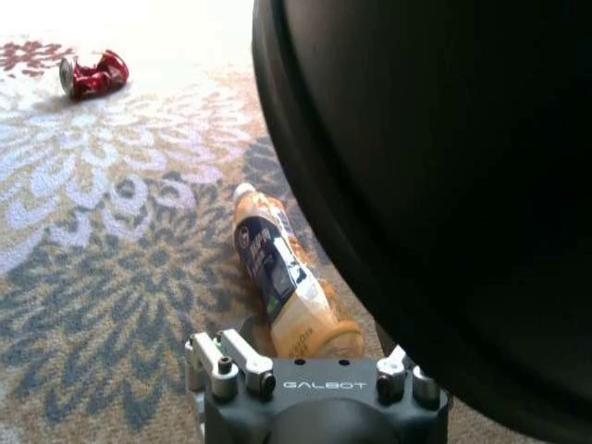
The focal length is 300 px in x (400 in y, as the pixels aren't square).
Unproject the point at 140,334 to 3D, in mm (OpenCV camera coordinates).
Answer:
(-148, 75, 276)

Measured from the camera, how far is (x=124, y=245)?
34.4 cm

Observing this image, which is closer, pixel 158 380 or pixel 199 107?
pixel 158 380

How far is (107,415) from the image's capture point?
230mm

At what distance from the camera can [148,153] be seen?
1.555 feet

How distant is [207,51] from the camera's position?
2.756 ft

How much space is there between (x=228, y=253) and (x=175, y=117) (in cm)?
31.2

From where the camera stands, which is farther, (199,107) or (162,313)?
(199,107)

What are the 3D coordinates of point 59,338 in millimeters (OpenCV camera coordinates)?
(-215, 75, 266)

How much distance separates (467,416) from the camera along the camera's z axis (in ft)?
0.831

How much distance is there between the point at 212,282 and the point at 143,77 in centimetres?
53.0

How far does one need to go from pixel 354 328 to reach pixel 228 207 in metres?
0.238

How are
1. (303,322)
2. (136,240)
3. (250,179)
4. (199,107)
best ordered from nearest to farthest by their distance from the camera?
1. (303,322)
2. (136,240)
3. (250,179)
4. (199,107)

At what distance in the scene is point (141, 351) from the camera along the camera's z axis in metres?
0.266

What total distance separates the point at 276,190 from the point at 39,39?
780 millimetres

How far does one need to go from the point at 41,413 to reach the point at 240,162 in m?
0.328

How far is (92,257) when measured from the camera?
32.8 cm

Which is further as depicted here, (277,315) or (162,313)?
(162,313)

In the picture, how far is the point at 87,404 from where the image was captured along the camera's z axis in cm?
23.4

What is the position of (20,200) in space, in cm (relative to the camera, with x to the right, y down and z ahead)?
(-35.3, -2.4, 37.7)

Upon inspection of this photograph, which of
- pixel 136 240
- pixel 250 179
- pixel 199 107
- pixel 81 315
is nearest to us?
pixel 81 315

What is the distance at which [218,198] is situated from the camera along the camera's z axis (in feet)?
1.366

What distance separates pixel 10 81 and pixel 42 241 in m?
0.445
